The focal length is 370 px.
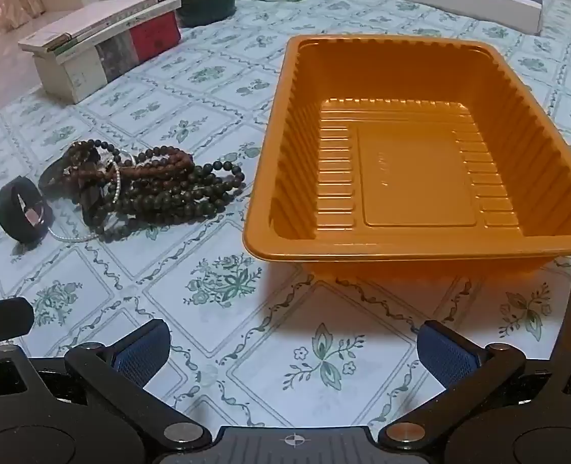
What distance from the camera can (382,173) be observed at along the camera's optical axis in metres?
0.289

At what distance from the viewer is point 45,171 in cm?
33.0

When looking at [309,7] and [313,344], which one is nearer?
[313,344]

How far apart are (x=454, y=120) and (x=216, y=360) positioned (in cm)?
29.8

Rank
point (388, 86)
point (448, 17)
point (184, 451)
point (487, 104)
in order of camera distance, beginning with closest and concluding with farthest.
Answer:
point (184, 451) → point (487, 104) → point (388, 86) → point (448, 17)

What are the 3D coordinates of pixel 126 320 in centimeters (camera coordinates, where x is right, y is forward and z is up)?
(-10.3, 22.5, -5.7)

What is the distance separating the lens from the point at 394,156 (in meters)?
0.302

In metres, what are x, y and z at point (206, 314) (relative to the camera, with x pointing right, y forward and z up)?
(-0.048, 0.224, -0.050)

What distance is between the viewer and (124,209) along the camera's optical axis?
0.280 m

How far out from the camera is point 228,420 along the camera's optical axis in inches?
7.09

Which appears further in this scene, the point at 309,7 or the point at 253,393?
the point at 309,7

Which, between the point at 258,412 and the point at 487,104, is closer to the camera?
the point at 258,412

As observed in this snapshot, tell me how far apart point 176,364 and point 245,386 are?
4.3cm

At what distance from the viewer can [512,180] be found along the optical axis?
255 millimetres

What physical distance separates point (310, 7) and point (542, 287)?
58.8 centimetres

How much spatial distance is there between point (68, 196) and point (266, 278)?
225mm

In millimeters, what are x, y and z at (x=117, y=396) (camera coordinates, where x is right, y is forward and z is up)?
(-34, 65, -33)

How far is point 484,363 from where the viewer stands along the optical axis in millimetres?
76

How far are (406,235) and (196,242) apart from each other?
0.478ft

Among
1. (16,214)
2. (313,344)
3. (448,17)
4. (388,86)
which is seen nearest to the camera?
(313,344)

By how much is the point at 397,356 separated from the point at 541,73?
0.445 metres

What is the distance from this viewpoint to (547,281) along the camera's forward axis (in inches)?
8.07

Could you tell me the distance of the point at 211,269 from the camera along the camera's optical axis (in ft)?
0.811
